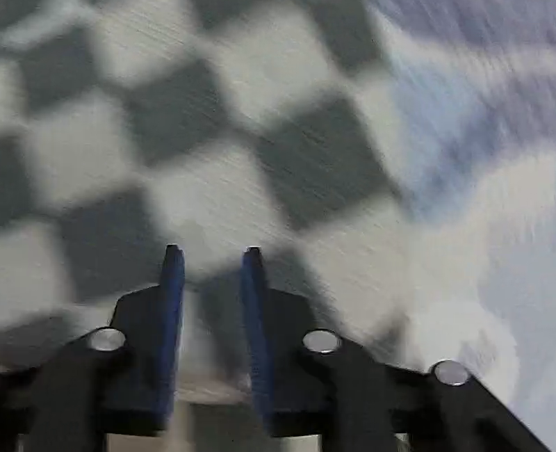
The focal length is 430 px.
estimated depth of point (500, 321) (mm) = 235
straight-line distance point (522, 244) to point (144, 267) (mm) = 217
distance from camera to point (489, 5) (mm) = 242
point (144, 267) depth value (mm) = 193
